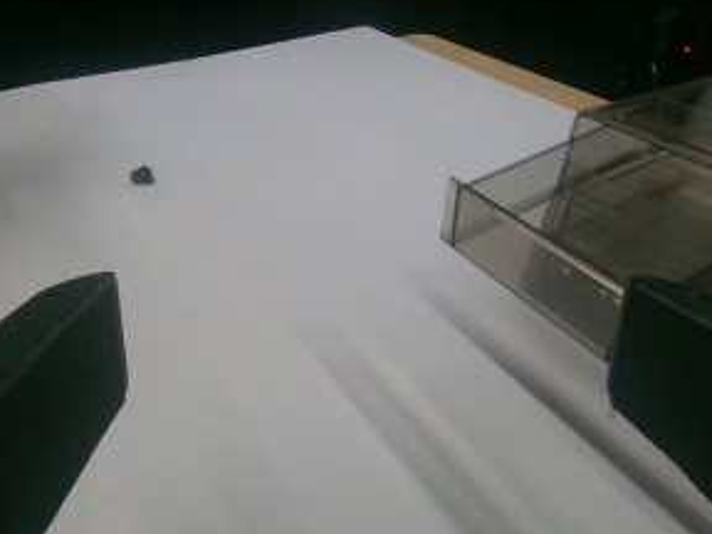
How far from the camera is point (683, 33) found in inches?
77.96

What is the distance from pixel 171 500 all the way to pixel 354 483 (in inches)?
2.80

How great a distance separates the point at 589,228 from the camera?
0.789 ft

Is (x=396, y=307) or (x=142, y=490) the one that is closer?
(x=142, y=490)

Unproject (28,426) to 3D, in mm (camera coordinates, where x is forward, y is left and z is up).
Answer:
(59, 38, -19)

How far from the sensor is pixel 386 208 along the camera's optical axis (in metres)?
0.37

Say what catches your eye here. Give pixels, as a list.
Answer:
- drawer (577, 253)

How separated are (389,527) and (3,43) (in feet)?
4.15

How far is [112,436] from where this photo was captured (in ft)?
0.72

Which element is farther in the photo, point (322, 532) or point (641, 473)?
point (641, 473)

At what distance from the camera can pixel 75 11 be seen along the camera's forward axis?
1054 mm

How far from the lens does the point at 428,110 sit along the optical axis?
1.666 feet

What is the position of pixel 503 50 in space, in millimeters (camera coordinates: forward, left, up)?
(1637, -435, 647)

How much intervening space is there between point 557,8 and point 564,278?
1.71 metres

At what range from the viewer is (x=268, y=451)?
221 millimetres

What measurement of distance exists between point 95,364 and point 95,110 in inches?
18.75

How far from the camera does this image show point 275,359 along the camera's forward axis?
0.852ft

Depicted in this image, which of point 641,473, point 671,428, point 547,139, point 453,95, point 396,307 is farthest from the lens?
point 453,95
